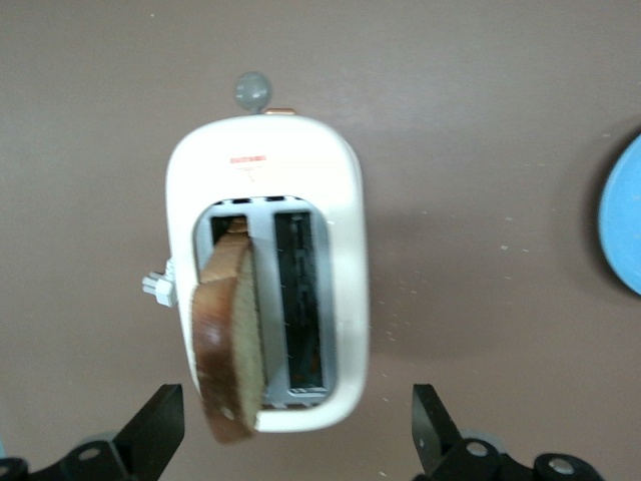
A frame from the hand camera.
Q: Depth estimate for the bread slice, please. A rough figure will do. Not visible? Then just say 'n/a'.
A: 18 cm
